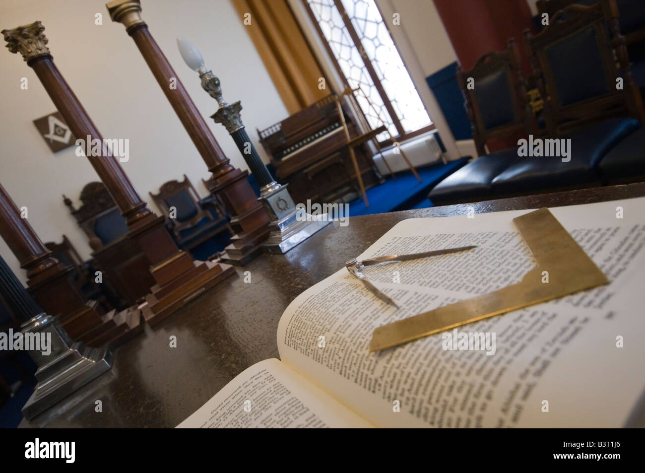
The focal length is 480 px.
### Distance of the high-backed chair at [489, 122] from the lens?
2.69 metres.

